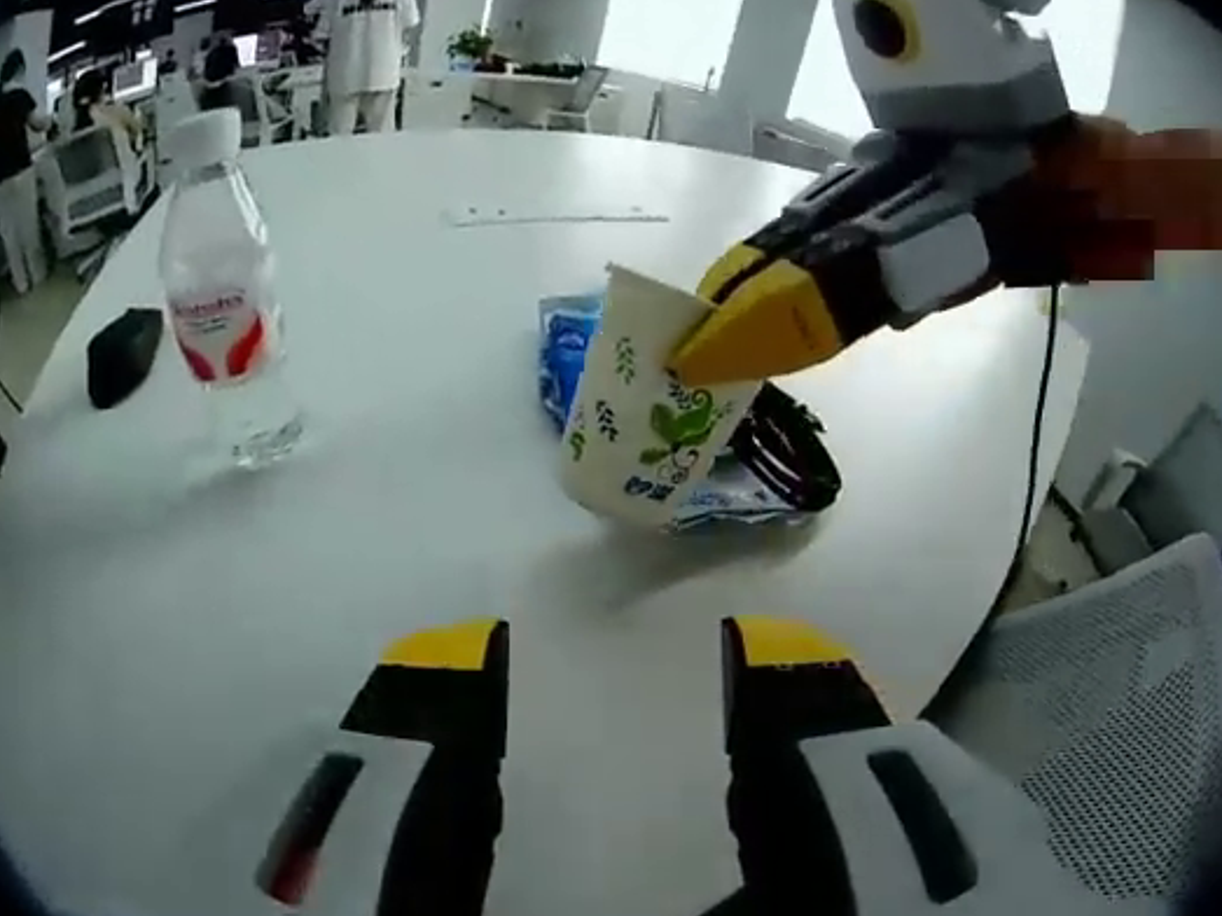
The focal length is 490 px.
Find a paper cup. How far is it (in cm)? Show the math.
Location: (639, 433)
Opposite edges: (577, 382), (737, 425)
Size in pixels = sqrt((737 - 577)^2 + (425 - 382)^2) = 166 px
Actual size ≈ 5.6 cm
Distance from the camera = focal length * actual size / size in pixels = 490 * 5.6 / 166 = 16.5 cm
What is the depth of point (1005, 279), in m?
0.104
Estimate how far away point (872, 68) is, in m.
0.125
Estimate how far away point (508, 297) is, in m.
0.388
